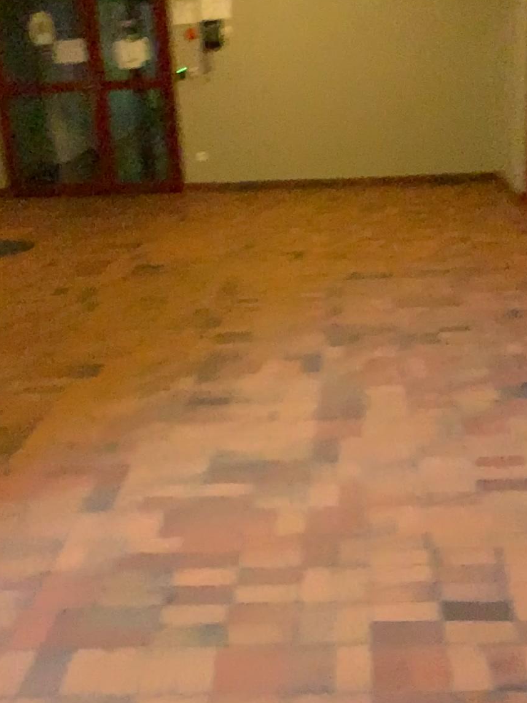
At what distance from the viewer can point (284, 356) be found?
4.98 meters

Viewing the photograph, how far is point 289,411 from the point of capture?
424 centimetres

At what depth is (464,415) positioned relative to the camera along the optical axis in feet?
13.4

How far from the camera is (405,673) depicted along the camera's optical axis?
8.03 feet

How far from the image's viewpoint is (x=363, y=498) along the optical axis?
3.39 meters

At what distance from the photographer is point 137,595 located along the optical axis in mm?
2886

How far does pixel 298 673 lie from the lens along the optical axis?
248 cm

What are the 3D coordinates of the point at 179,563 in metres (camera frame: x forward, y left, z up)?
(3.05, 0.27, -0.66)

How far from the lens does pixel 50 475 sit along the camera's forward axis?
3712 millimetres

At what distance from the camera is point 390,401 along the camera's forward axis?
169 inches

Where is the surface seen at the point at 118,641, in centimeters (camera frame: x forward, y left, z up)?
(266, 40, -79)
